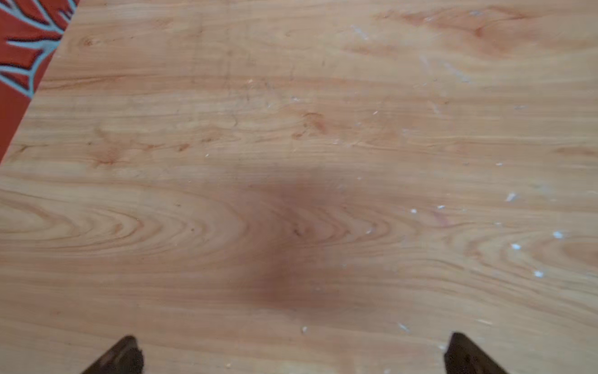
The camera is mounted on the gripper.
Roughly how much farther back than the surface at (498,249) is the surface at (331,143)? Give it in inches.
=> ~1.6 inches
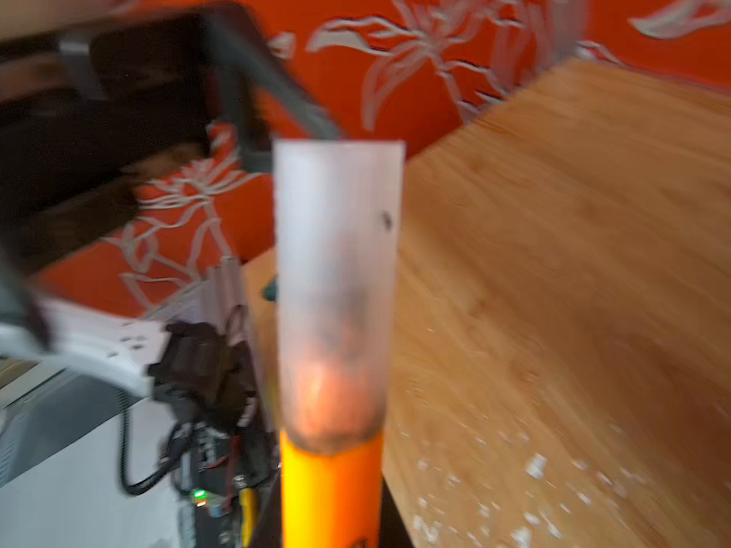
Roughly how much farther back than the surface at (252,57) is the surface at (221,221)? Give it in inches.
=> ~20.6 inches
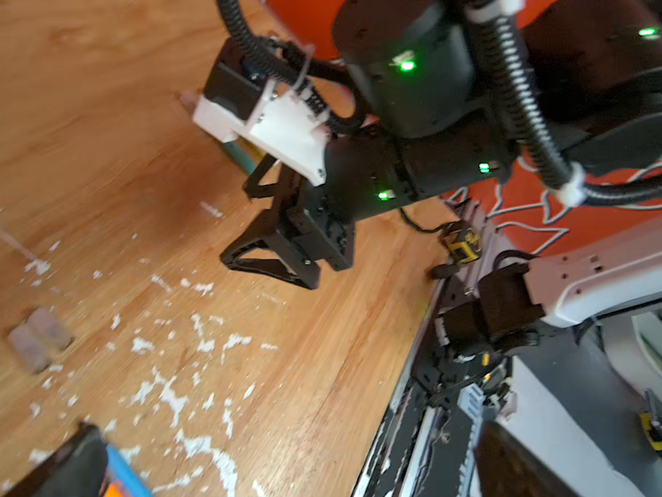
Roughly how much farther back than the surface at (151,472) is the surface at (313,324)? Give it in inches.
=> ~5.8 inches
